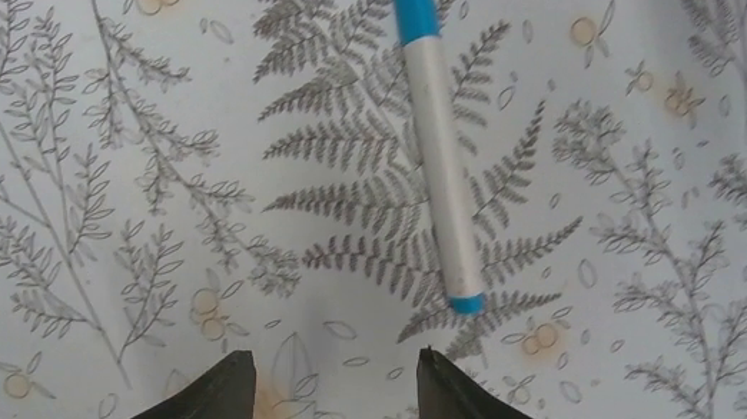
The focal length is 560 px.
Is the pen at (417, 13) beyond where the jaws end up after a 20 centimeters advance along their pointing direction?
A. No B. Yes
A. No

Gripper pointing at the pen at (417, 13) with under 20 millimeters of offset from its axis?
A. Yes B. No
B. No

